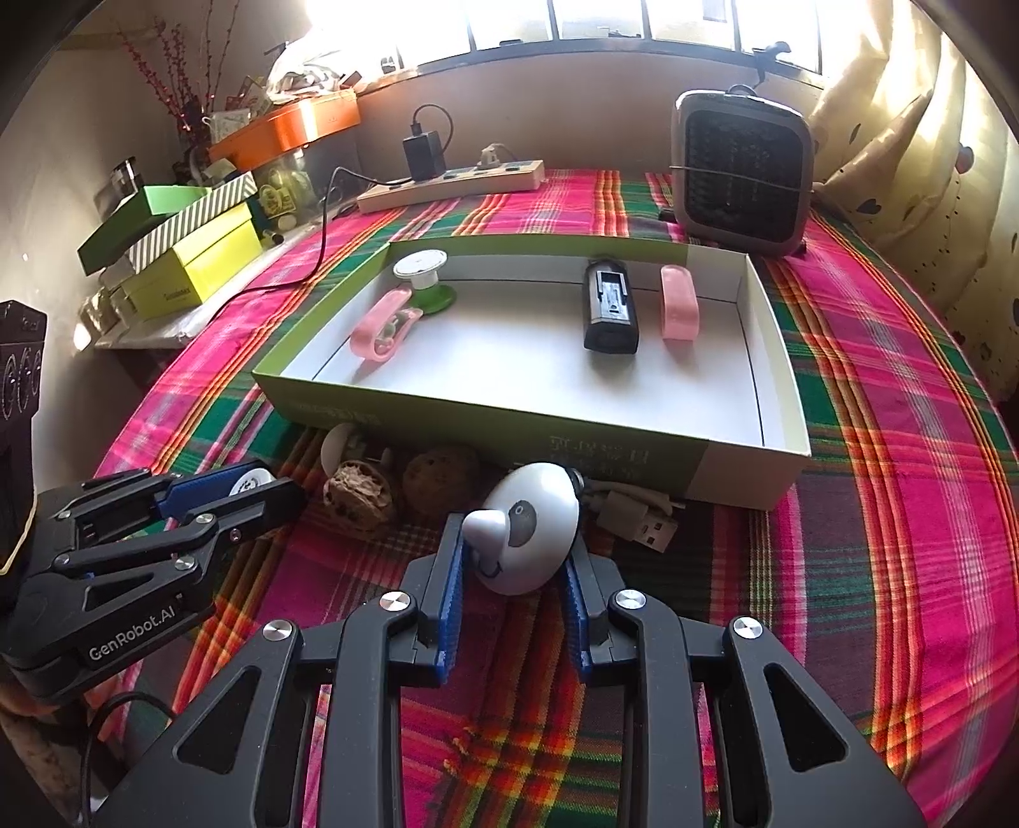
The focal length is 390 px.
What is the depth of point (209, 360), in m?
0.272
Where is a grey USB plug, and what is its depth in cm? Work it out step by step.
Pixel: (644, 523)
Edge pixels: (620, 538), (638, 486)
Size in pixels = √((638 - 620)² + (538 - 486)²) = 55 px
True size ≈ 1.8 cm
Distance = focal length · true size / size in pixels = 390 · 1.8 / 55 = 12.8 cm
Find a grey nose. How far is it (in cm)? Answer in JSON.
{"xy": [529, 529], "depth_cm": 9.8}
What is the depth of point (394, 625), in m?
0.071
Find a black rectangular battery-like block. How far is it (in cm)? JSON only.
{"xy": [610, 306], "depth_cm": 18.2}
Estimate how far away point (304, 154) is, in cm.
45.4
